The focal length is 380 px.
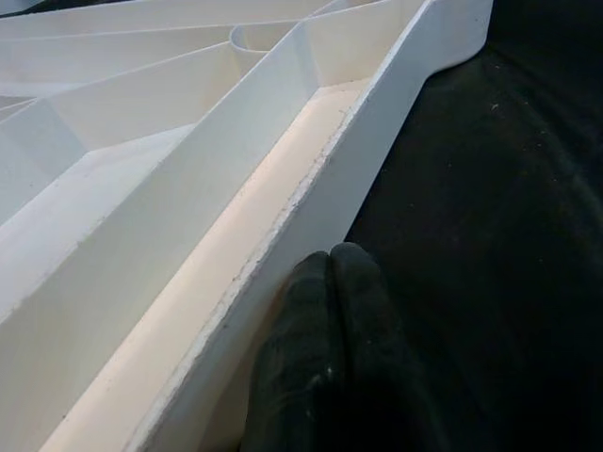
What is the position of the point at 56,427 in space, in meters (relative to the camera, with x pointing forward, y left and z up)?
(0.093, 0.060, -0.050)

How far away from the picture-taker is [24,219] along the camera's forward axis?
178 mm

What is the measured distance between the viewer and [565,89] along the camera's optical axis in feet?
0.503

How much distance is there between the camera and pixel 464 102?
6.56 inches

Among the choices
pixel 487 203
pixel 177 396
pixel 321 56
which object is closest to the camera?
pixel 177 396

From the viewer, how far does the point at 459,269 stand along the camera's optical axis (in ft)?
0.344

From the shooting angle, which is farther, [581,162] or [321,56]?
[321,56]

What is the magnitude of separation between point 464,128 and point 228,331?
0.127 m

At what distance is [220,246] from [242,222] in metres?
0.012

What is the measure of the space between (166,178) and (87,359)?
55mm

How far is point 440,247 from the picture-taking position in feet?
0.365

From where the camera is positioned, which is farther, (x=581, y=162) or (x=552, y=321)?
(x=581, y=162)

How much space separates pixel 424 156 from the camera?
14.3 centimetres

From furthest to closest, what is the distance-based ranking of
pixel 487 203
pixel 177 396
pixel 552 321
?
pixel 487 203 → pixel 552 321 → pixel 177 396

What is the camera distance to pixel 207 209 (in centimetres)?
13.4

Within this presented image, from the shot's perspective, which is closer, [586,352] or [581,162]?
[586,352]

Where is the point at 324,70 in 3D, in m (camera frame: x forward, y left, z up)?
(0.186, -0.011, 0.074)

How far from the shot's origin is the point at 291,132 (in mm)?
171

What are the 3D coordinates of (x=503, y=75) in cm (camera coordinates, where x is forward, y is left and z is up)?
(17.3, -9.2, 6.6)

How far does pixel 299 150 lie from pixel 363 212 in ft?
0.150

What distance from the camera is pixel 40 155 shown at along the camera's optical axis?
0.189 meters

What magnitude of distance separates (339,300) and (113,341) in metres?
0.071
